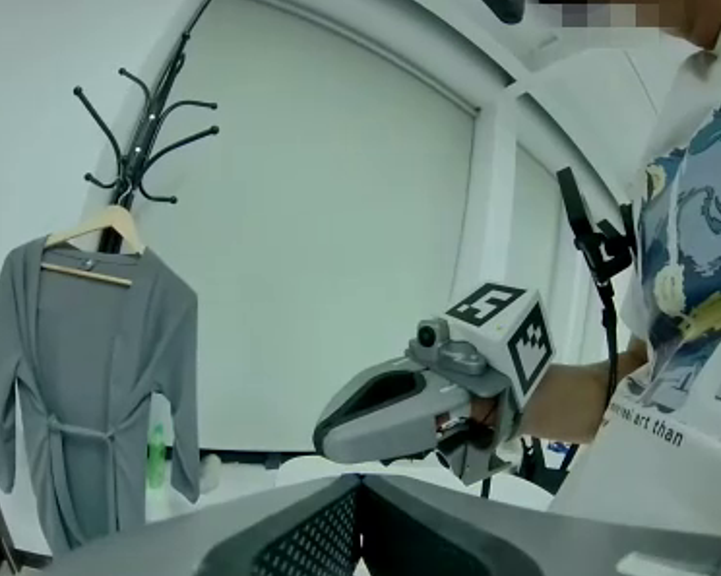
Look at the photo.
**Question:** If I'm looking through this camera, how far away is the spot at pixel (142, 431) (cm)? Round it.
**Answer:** 50 cm.

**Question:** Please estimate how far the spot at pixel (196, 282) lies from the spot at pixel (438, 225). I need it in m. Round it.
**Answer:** 1.11 m.

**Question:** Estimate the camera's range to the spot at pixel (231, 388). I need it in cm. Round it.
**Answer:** 99 cm.

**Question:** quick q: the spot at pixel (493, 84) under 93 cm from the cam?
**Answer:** No.

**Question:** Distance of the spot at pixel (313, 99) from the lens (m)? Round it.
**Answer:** 1.17 m.

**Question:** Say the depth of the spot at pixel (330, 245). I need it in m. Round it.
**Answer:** 1.18 m.

